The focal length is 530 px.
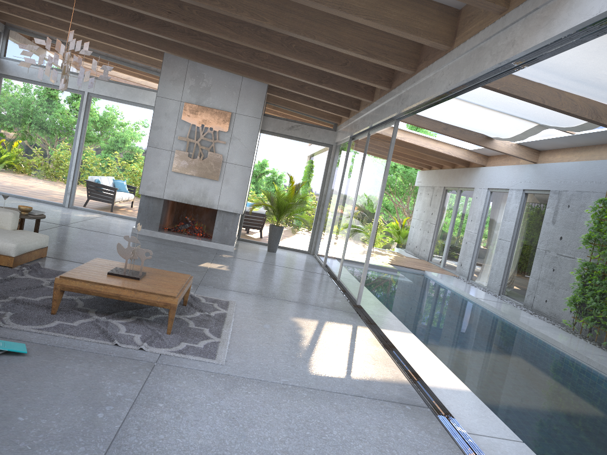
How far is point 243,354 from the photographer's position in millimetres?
4518

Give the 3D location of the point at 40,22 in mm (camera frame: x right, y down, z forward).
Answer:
(-5103, -3987, 10204)

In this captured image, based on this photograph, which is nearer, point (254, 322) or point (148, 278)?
point (148, 278)

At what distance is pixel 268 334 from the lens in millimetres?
5272

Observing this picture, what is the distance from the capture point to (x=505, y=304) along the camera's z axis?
10.8 meters

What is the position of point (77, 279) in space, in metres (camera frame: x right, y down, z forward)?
(-1.94, 0.45, 4.51)

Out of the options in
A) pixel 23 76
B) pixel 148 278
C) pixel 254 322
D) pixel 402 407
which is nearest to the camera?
pixel 402 407

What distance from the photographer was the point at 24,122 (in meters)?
11.9

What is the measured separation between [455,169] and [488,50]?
12.3 metres

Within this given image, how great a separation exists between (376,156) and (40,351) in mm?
5865

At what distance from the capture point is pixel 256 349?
4727mm

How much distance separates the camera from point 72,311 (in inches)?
183

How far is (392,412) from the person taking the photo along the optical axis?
3919mm

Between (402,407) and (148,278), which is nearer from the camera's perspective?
(402,407)

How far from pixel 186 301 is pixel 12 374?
2.45 m

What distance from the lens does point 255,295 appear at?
22.6 feet

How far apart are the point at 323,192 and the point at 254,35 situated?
5.78 metres

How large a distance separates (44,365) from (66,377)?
0.23 m

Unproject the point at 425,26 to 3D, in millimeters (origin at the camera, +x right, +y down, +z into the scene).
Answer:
(1190, -1957, 5112)

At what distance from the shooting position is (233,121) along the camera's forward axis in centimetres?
1023

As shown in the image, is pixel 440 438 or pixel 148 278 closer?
pixel 440 438

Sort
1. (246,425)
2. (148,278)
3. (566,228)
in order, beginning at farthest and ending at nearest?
(566,228)
(148,278)
(246,425)

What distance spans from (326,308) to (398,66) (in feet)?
10.5
